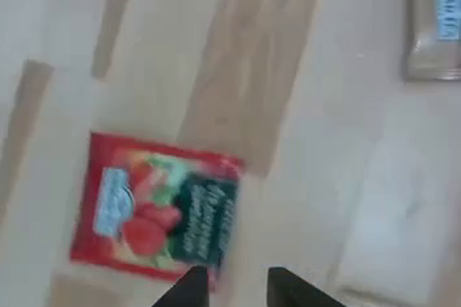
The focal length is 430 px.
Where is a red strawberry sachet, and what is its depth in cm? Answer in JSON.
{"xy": [160, 192], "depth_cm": 20.7}
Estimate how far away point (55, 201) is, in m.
0.216
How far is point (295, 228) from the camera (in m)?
0.204
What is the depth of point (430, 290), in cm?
19.7
